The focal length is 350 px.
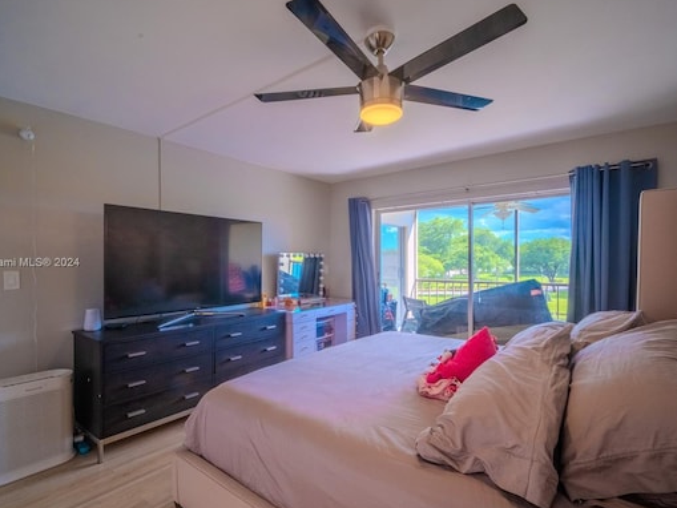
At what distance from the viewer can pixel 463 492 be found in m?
1.00

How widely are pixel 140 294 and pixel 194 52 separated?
1827 mm

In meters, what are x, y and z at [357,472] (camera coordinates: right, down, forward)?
(0.06, 0.72, 1.13)

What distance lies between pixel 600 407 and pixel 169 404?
2.71 m

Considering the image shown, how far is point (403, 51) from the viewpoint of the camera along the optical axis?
1.88m

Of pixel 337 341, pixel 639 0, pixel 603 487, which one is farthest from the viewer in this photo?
pixel 337 341

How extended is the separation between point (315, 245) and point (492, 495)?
397cm

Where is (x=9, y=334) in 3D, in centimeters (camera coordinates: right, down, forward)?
(-226, 55, 236)

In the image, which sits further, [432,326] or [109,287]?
[432,326]

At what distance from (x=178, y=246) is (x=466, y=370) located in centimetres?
246

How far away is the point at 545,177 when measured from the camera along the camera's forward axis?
3.38m

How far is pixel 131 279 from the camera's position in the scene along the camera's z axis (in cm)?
269

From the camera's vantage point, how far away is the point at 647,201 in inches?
86.0

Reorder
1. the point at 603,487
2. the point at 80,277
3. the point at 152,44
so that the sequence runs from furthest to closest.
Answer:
1. the point at 80,277
2. the point at 152,44
3. the point at 603,487

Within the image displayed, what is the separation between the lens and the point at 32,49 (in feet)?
6.06

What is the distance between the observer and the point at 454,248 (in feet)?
13.9

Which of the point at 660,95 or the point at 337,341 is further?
the point at 337,341

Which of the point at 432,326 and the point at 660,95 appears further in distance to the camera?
the point at 432,326

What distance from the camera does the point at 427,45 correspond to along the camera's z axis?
184cm

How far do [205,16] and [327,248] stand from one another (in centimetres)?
354

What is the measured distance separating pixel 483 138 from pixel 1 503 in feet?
13.9

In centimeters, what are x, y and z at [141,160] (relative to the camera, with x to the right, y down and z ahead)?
(-172, -81, 305)

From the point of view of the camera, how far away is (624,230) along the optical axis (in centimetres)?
289
